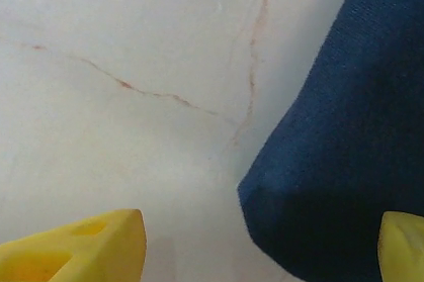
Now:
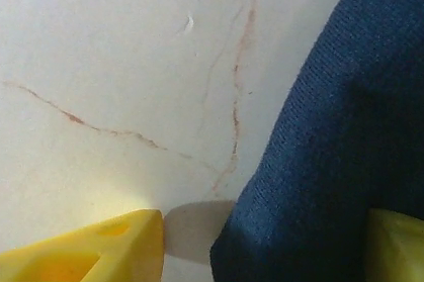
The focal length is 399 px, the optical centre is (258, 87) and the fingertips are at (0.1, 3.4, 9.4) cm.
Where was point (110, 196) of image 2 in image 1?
[150, 149]
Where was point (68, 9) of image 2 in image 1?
out of view
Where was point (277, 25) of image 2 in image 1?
[285, 9]
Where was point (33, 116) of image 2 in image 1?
[91, 84]
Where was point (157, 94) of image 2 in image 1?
[191, 63]
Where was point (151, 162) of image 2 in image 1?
[184, 118]
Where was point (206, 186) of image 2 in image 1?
[228, 137]
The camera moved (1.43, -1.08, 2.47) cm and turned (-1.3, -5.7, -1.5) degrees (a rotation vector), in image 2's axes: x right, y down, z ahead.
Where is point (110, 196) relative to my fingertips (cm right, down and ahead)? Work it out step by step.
In image 1: (150, 149)
Lens distortion: small
Without the rotation = (150, 149) rotated by (1.3, 5.7, 1.5) degrees = (190, 136)
Disparity in x = 190 - 110 = 80 px
Pixels from centre = 190 - 258 = -68 px
Depth = (focal length · move right - pixels from centre · move ahead) / disparity = (399 · 1.43 - (-68) · 2.47) / 80 = (570.57 - (-167.96)) / 80 = 738.53 / 80 = 9.2 cm
Right of the camera = (x - centre x) · depth / focal length = (110 - 258) · 9.2 / 399 = -3.4 cm
Down from the camera = (y - centre y) · depth / focal length = (196 - 87) · 9.2 / 399 = 2.5 cm
From the fingertips = (right, down, depth) - fingertips = (-3.4, 2.5, 9.2) - (0.1, 3.4, 9.4) = (-3.5, -0.9, -0.2) cm
Between the fingers? maybe
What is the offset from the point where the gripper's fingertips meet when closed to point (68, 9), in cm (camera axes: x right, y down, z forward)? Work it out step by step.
In image 1: out of view, so can't triangulate
Depth by eye ≈ 7.8 cm
Right of the camera = (x - centre x) · depth / focal length = (68 - 258) · 7.8 / 399 = -3.7 cm
Down from the camera = (y - centre y) · depth / focal length = (9 - 87) · 7.8 / 399 = -1.5 cm
From the fingertips = (right, down, depth) - fingertips = (-3.7, -1.5, 7.8) - (0.1, 3.4, 9.4) = (-3.8, -4.9, -1.6) cm
Between the fingers? no
